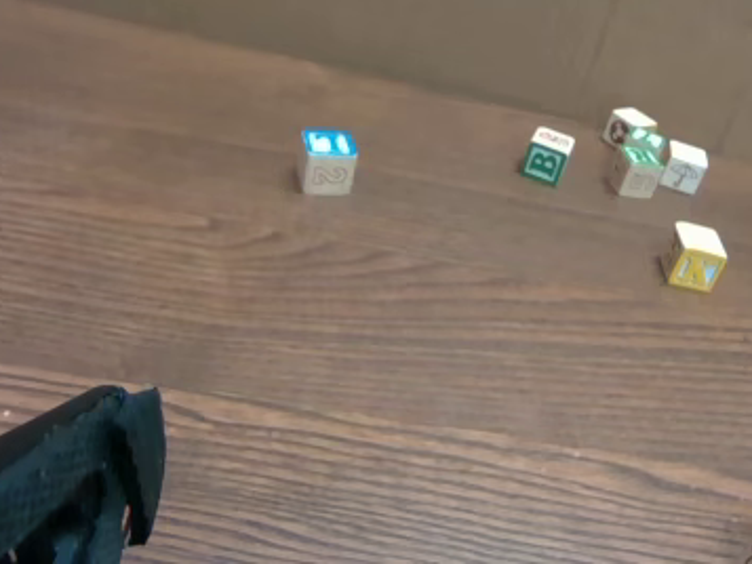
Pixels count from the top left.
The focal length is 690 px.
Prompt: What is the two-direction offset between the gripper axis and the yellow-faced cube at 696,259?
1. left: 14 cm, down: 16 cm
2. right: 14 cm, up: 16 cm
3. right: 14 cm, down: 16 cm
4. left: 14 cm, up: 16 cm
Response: 3. right: 14 cm, down: 16 cm

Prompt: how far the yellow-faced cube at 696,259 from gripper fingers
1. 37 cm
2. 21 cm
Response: 1. 37 cm

